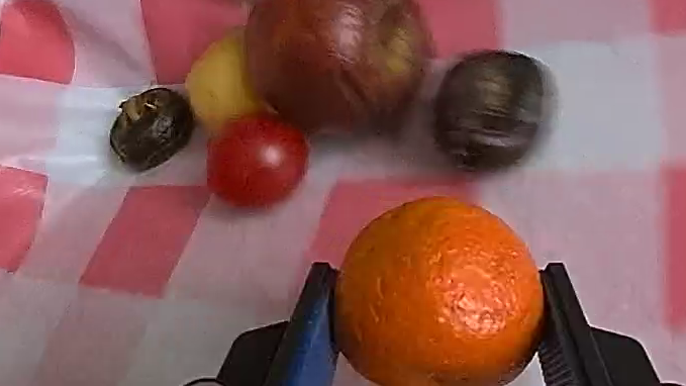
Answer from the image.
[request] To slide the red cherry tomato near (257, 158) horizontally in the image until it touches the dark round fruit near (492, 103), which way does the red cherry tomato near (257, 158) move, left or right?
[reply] right
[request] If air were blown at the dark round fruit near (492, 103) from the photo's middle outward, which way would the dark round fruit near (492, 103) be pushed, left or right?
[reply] right
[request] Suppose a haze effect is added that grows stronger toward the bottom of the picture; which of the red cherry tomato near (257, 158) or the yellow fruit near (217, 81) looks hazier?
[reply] the red cherry tomato
